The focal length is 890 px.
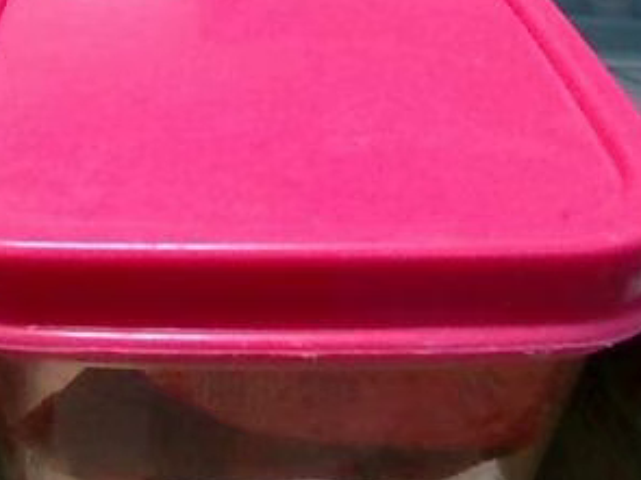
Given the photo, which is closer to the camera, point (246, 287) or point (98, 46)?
point (246, 287)

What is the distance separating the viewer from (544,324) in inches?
2.64

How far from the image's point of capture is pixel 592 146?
7.4 centimetres

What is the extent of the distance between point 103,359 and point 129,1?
0.149ft

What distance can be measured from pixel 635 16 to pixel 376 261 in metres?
0.65

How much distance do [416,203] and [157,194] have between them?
0.02 m

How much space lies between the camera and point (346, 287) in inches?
2.46

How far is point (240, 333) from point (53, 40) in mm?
39

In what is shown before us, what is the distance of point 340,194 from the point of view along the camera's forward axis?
0.218ft

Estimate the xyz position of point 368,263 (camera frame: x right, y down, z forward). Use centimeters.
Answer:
(0.3, 0.2, 6.2)

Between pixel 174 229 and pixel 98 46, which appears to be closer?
pixel 174 229

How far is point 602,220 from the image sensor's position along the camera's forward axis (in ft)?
0.22

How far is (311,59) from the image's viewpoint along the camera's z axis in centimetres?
8.4

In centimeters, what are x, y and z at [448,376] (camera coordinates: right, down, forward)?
(1.0, 1.1, 7.3)

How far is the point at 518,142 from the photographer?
7.4 centimetres

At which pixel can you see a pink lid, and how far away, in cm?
(279, 124), 7.4 cm

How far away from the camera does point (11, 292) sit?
0.198 feet
